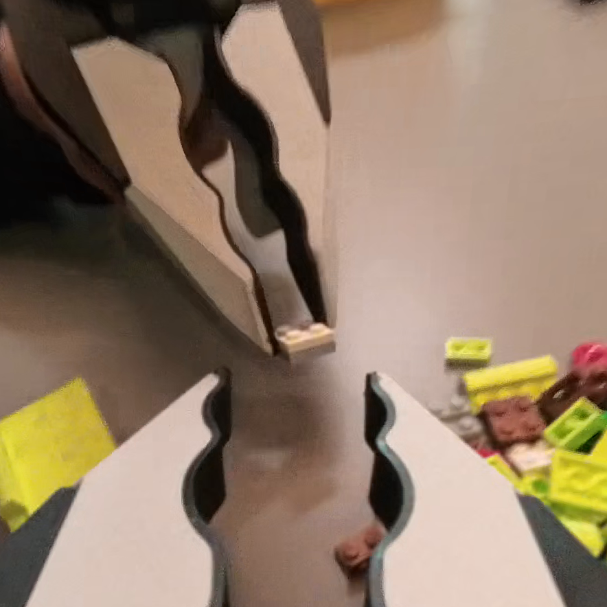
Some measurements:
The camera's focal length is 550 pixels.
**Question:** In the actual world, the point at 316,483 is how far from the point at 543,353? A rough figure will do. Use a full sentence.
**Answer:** The 3D distance between the point at 316,483 and the point at 543,353 comes to 0.10 m.

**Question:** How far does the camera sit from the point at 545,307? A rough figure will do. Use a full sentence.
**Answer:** Along the camera's viewing axis, the point at 545,307 is 0.23 m out.

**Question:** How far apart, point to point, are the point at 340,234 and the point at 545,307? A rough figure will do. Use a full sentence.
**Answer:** Measured point to point, the point at 340,234 and the point at 545,307 are 0.10 m apart.

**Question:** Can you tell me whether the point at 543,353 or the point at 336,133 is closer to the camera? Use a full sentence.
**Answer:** The nearer to the camera, of the point at 543,353 and the point at 336,133, is the point at 543,353.

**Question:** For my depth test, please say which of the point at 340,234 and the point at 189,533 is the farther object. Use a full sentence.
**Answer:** Comparing the point at 340,234 with the point at 189,533, the object at greater depth is the point at 340,234.

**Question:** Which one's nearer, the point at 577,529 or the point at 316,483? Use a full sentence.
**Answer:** Looking at the point at 577,529 and the point at 316,483, the camera sits closer to the point at 577,529.

